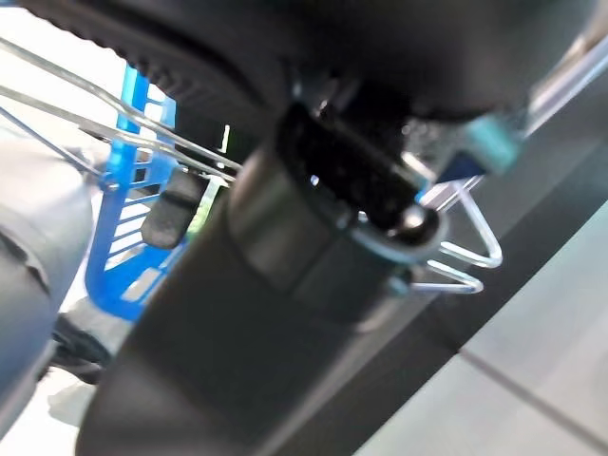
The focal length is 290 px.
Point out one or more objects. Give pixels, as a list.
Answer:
- wire handle (140, 142)

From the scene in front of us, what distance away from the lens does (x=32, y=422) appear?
0.47 metres

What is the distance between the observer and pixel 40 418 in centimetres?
46.9

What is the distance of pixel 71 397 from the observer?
1.575 feet

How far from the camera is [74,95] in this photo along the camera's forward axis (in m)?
0.42

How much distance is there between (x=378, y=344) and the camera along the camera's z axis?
1.670 ft

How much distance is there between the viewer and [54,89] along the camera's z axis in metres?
0.41

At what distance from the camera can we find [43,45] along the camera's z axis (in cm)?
39.4

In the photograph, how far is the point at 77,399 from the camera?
48.3 centimetres
